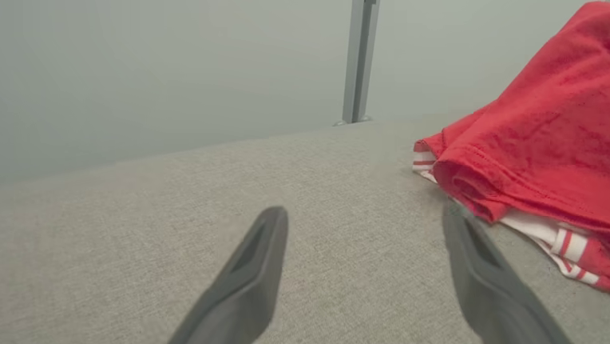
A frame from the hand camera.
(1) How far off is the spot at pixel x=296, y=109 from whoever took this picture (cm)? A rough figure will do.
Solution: 80 centimetres
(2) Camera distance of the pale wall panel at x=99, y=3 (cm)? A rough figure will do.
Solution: 58 centimetres
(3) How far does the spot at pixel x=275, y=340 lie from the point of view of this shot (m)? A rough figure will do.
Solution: 0.19 metres
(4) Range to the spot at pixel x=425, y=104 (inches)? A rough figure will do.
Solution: 38 inches
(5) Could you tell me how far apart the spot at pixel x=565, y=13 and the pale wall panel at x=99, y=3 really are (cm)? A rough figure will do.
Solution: 118 centimetres
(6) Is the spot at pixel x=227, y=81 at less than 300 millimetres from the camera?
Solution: no
